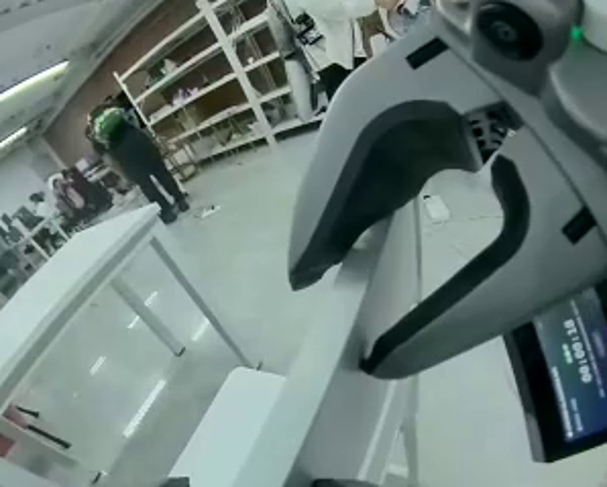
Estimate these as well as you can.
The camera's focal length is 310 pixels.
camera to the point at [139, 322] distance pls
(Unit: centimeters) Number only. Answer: 184.4
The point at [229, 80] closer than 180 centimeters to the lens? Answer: no
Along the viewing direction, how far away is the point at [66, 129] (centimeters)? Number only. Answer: 536.3
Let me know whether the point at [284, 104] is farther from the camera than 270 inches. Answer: no
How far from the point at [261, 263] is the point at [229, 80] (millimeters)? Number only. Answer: 3250
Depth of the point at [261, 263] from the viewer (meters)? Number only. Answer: 1.880
